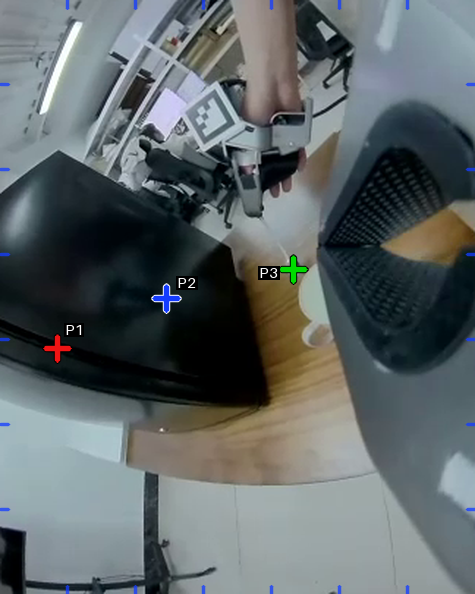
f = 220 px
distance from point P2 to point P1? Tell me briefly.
Estimated: 167 mm.

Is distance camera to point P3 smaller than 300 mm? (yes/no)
no

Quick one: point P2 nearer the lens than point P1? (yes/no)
no

